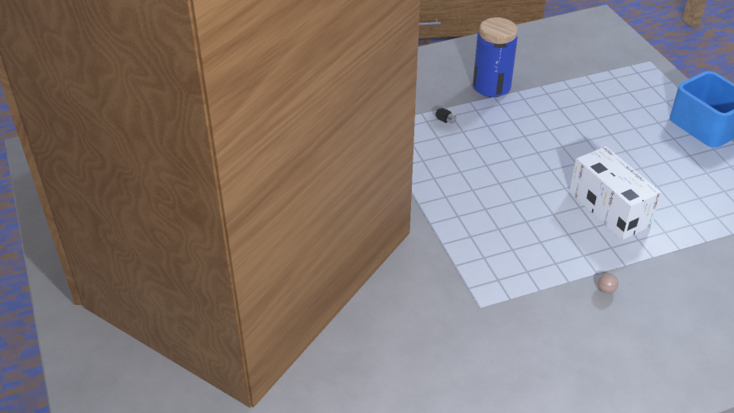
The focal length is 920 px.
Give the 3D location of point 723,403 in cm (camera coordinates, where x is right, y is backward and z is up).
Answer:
(45.9, -118.2, -25.3)

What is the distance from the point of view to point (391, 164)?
4.093ft

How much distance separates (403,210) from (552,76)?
0.52 meters

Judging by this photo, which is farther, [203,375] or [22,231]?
[22,231]

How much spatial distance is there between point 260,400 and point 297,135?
1.243 ft

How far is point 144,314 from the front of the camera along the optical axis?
119.4cm

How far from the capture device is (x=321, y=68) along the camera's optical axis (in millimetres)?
993

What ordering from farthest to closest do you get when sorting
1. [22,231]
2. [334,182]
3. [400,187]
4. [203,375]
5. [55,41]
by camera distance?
[22,231]
[400,187]
[203,375]
[334,182]
[55,41]

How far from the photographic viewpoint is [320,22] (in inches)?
37.58

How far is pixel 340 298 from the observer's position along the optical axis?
1.28m

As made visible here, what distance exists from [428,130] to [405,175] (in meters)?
0.30

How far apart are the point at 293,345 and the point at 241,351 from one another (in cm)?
12.3

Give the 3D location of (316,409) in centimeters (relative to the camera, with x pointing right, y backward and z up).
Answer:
(-6.4, -117.6, -25.9)

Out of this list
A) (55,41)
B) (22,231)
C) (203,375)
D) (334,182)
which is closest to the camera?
(55,41)

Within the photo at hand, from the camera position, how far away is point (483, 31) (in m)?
1.58

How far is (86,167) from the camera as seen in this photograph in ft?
3.44

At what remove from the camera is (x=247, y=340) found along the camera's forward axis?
1091 millimetres

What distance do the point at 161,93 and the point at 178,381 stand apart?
477mm

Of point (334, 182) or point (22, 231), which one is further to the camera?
point (22, 231)

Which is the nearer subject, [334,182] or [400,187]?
[334,182]

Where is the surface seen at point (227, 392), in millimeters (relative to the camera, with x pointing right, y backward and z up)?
(-181, -1190, -241)

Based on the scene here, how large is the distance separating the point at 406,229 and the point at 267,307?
34.8 cm

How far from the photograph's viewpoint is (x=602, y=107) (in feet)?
5.36
